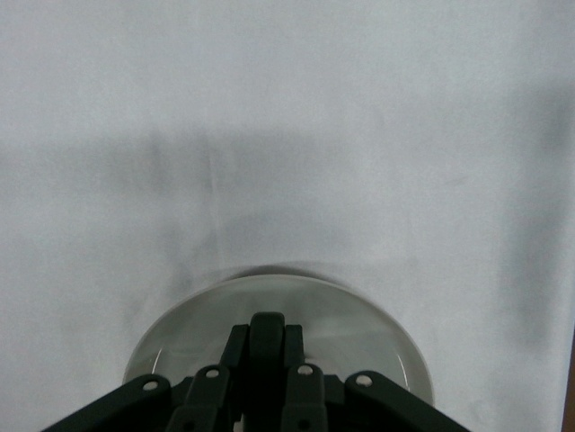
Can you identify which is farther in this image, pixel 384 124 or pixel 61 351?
pixel 61 351

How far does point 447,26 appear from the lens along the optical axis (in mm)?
164

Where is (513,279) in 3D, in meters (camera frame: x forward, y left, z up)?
(0.193, -0.125, -0.035)

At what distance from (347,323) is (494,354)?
0.306 feet

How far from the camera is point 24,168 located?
0.597 feet

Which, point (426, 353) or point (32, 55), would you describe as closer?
point (32, 55)

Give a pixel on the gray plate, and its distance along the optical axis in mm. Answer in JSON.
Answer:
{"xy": [368, 325], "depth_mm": 192}

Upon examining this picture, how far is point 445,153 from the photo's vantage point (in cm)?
17.8

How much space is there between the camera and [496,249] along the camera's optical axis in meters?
0.189

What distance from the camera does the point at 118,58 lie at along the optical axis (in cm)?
16.9

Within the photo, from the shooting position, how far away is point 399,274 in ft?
0.635

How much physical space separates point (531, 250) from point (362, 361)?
0.111 meters

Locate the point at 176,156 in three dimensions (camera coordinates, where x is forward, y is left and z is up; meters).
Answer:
(0.180, 0.059, 0.032)

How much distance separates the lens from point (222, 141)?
17.8 cm

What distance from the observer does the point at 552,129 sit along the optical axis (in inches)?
6.84

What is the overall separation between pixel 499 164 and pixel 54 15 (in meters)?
0.231

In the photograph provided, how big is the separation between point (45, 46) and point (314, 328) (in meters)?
0.198
